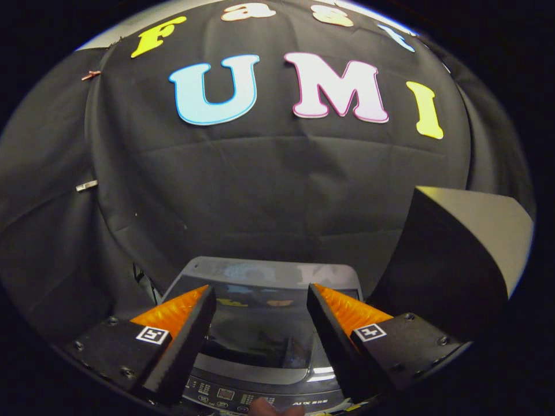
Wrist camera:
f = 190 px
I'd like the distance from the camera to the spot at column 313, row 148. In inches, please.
22.7 in
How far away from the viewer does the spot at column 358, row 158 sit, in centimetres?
58.8 cm
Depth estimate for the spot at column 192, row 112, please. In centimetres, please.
52.0 cm
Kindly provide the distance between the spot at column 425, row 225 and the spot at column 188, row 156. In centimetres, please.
66.8 cm
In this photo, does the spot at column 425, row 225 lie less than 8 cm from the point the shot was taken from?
no
